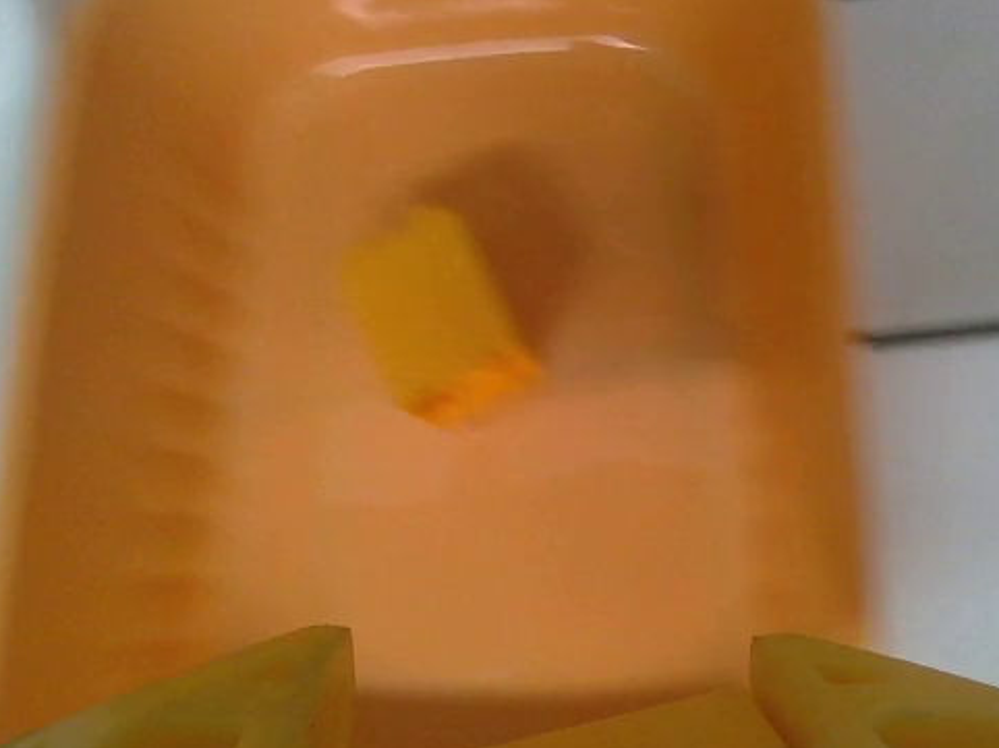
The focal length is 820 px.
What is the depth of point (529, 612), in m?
0.20
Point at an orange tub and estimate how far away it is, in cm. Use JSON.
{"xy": [566, 52], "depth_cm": 22.3}
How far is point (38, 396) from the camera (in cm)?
16.6
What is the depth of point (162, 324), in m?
0.20
